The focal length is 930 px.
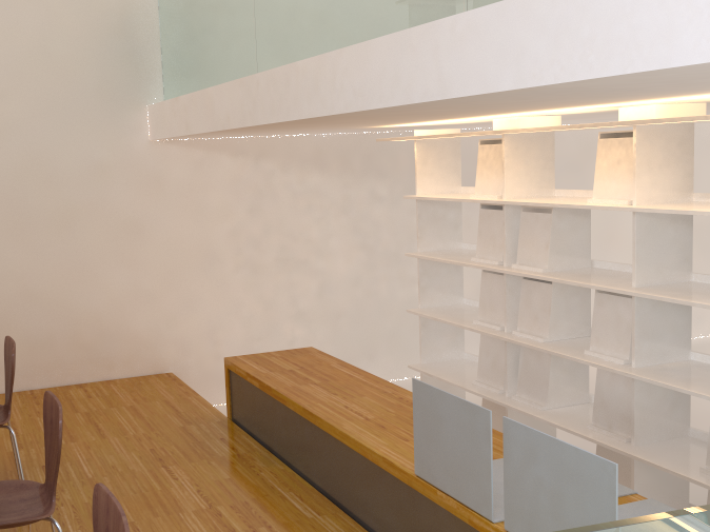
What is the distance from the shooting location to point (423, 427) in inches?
120

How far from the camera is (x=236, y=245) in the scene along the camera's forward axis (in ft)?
20.8

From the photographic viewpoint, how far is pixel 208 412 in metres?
5.19

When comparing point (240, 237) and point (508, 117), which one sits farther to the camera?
point (240, 237)

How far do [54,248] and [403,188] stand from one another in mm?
2521

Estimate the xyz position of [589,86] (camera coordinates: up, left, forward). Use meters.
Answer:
(0.45, -0.59, 2.41)

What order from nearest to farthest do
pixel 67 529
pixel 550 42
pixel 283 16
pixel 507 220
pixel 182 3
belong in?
pixel 550 42
pixel 67 529
pixel 283 16
pixel 507 220
pixel 182 3

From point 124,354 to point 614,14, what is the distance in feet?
15.3

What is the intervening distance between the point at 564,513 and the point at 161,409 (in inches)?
131

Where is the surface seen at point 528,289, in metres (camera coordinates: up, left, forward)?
(-0.11, -0.83, 4.58)

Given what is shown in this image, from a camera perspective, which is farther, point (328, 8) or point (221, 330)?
point (221, 330)

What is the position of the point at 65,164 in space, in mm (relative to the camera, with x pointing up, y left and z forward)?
(640, 1826, 5795)

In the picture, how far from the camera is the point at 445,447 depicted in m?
2.93

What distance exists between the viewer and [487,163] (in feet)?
15.8

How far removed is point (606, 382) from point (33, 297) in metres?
3.54

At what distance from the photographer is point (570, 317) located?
176 inches

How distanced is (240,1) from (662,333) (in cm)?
244

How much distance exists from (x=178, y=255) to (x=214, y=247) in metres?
0.25

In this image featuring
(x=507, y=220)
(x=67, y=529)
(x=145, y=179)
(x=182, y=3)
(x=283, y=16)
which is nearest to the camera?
(x=67, y=529)

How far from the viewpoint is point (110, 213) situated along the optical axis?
5940 millimetres

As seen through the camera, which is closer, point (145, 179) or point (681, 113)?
point (681, 113)

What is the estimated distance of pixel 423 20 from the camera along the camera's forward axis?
2.95 m

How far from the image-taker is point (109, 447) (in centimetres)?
460
